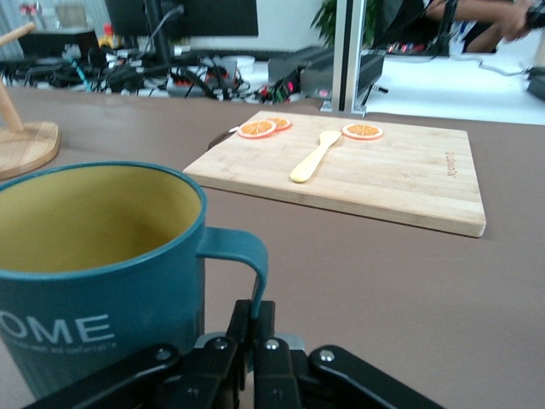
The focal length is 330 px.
### I'd like to know which is nearer the camera: the spot at column 140, row 251 or the spot at column 203, row 144.
The spot at column 140, row 251.

### If I drew a straight line from the spot at column 402, row 111 to the spot at column 25, row 263, how long would it be? A rough figure will do.
631 mm.

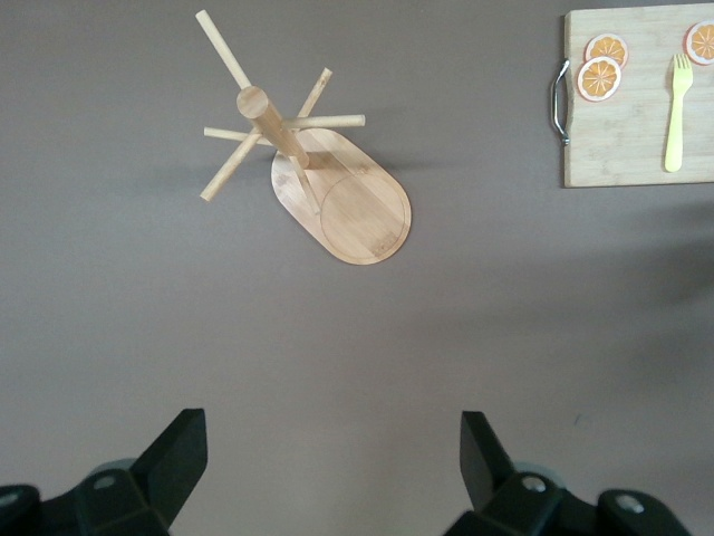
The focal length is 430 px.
### I'd like to know which is nearer the camera: the spot at column 349, row 67 or the spot at column 160, row 457.
The spot at column 160, row 457.

### If I drew a straight line from the spot at column 600, row 67 to the spot at column 427, row 436, how long would it be? A rough figure will do.
580 mm.

